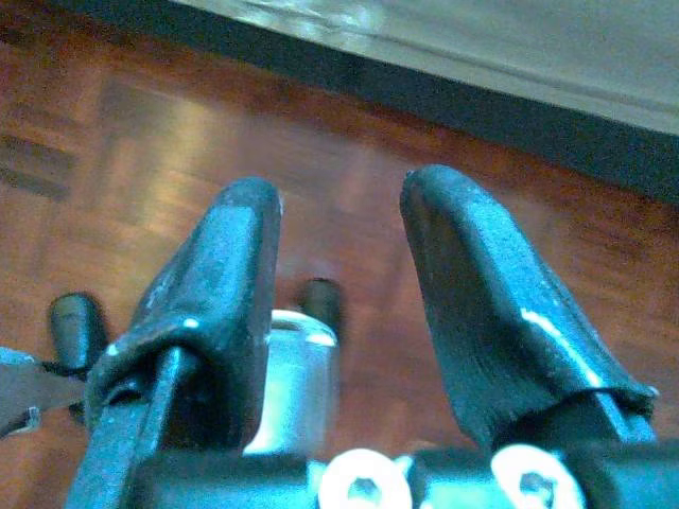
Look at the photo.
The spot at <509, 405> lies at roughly 0.062 metres from the camera.
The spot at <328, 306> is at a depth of 0.658 metres.
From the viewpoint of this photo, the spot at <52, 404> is 0.499 metres away.
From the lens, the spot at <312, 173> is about 0.664 metres away.
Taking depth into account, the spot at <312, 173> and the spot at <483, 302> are 0.618 metres apart.
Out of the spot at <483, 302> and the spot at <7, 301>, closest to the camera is the spot at <483, 302>.
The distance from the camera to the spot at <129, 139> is 0.665 metres.
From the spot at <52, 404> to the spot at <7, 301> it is 0.286 metres.
